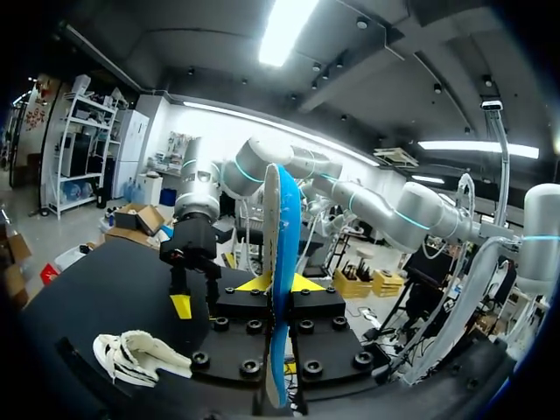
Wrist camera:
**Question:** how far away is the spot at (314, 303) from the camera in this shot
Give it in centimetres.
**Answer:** 7.5 centimetres.

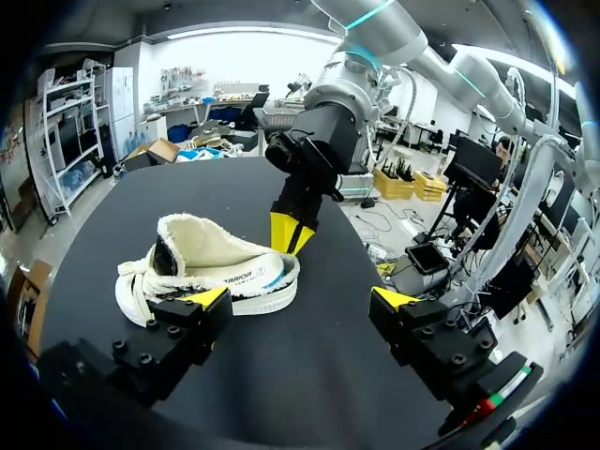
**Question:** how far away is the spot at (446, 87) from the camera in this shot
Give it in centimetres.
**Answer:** 30.1 centimetres.

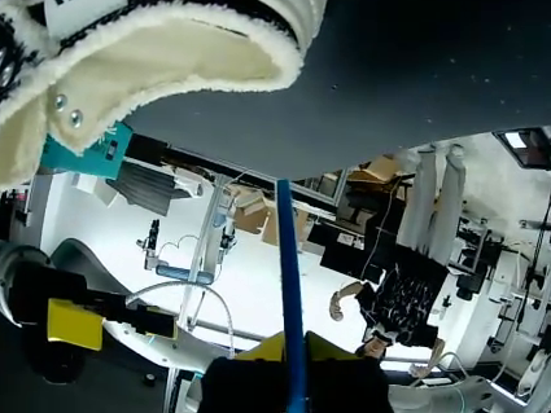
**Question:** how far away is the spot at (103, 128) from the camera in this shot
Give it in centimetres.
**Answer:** 13.2 centimetres.

